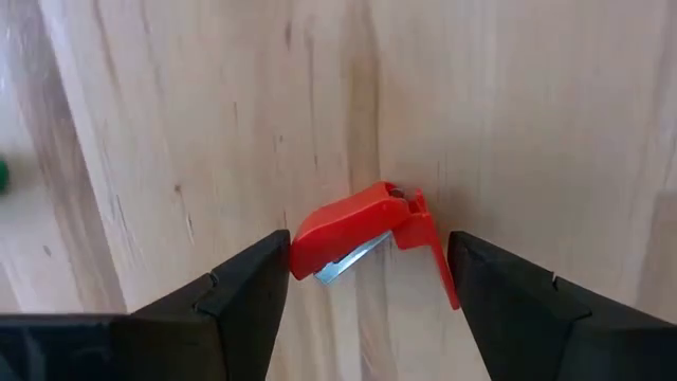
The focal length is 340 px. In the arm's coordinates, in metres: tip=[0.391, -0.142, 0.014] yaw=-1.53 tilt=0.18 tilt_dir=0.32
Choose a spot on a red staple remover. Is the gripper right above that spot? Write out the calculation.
Red staple remover: at (364, 230)
Going straight down, the gripper lands at: (371, 247)
Offset right in the image: about -0.004 m
Offset up in the image: about 0.011 m
Image right, in the arm's axes = (cos(yaw), sin(yaw)) = (cos(-1.53), sin(-1.53)) = (0.041, -0.999)
Image up, in the arm's axes = (-sin(yaw), cos(yaw)) = (0.999, 0.041)
Move = offset right * image right + offset up * image up = -0.004 * (0.041, -0.999) + 0.011 * (0.999, 0.041) = (0.011, 0.004) m
Target = tip + move = (0.391, -0.142) + (0.011, 0.004) = (0.402, -0.138) m
Distance to move = sqrt(0.011^2 + 0.004^2) = 0.012 m
Lined up (within 0.02 m)? 0.012 < 0.02, so yes
